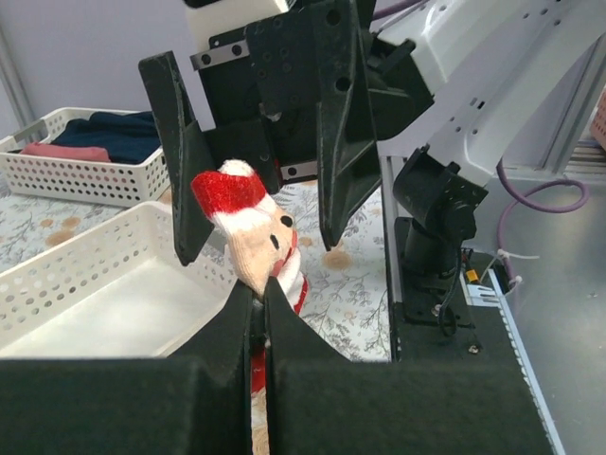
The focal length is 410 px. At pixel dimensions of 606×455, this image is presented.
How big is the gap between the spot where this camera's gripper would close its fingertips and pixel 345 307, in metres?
0.35

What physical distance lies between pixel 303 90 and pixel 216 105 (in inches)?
2.34

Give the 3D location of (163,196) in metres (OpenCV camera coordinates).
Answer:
(-0.237, -0.052, 0.670)

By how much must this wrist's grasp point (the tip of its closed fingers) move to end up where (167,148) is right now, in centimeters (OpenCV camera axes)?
(-6.1, -6.5, 7.4)

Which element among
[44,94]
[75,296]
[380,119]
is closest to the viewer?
[380,119]

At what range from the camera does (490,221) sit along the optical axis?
2.095ft

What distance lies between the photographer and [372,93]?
0.975ft

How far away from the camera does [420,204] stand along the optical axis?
44.7 cm

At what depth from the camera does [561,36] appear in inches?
14.84

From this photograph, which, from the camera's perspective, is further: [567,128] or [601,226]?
[567,128]

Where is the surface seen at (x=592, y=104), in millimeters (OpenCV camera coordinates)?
(461, -197, 691)

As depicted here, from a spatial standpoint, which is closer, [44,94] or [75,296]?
[75,296]

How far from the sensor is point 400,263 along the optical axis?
53.8cm

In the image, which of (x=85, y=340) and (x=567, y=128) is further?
(x=567, y=128)

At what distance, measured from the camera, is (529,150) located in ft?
2.48

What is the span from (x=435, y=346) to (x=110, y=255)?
1.282ft

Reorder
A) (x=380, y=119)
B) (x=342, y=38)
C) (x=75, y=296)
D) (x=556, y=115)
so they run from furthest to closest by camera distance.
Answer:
(x=556, y=115) > (x=75, y=296) > (x=380, y=119) > (x=342, y=38)

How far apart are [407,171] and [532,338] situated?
22.4 centimetres

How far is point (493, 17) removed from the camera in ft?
1.12

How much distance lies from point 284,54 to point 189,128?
2.61 inches

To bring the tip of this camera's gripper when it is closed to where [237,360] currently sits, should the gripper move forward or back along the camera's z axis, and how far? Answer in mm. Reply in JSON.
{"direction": "back", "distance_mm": 73}

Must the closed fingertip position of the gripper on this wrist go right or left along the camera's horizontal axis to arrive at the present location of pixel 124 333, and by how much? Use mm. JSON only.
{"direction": "left", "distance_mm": 185}

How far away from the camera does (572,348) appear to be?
44.7cm

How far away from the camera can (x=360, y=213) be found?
645 mm

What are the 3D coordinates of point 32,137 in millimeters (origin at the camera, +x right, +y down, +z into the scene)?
(-503, -167, 711)

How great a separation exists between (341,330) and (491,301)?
18.5 centimetres

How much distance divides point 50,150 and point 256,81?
0.56m
